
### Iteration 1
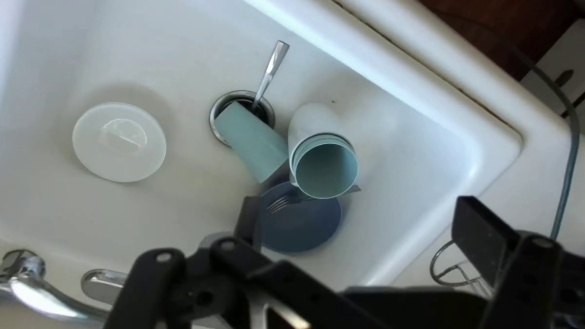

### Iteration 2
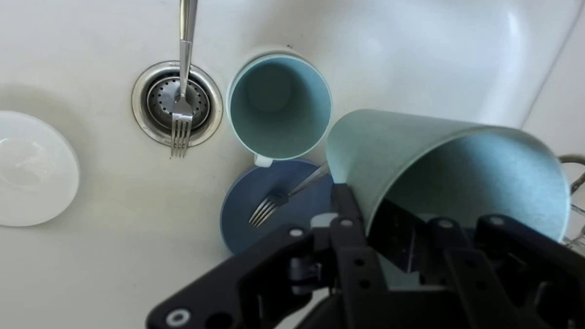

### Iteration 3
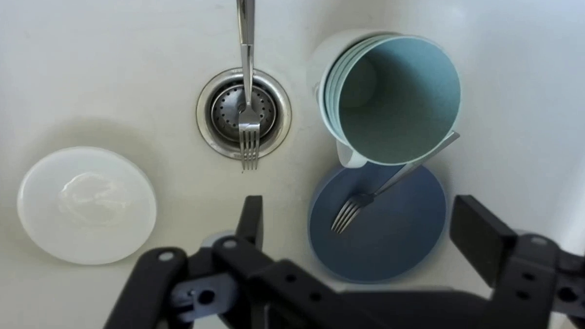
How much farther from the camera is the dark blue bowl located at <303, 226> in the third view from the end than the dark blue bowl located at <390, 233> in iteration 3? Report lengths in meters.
0.248 meters
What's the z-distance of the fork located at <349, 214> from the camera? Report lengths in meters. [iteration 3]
0.482 meters
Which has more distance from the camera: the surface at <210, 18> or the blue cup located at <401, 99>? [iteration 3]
the surface at <210, 18>
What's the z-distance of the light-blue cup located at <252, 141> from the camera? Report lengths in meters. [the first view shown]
0.583 meters
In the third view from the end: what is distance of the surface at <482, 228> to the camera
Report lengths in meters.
0.137 meters
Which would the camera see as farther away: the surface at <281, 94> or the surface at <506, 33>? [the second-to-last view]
the surface at <281, 94>
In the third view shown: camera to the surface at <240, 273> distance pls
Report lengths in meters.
0.100 meters
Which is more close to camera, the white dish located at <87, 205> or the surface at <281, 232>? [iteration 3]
the white dish located at <87, 205>
